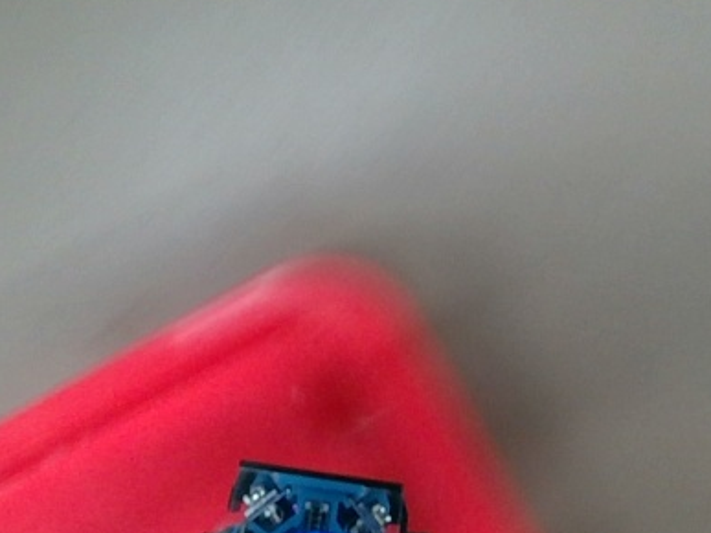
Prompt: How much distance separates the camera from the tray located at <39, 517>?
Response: 26.2 centimeters

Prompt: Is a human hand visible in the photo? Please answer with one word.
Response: No

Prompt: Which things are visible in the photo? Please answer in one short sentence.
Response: A blurry red tray-like object, a plain grey surface and part of a blue and black gripper are visible.

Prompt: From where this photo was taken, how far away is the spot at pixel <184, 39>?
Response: 24.7 centimeters

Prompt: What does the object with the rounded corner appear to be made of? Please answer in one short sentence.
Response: It appears to be made of plastic.

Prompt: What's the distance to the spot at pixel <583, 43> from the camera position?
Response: 25.3 centimeters

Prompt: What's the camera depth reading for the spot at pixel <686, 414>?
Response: 27.0 centimeters

